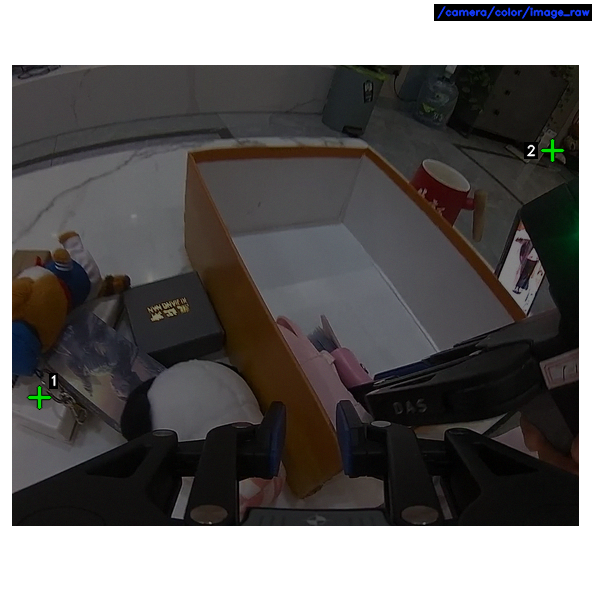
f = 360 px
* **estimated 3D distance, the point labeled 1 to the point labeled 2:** 414.6 cm
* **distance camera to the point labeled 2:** 279.6 cm
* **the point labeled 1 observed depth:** 20.9 cm
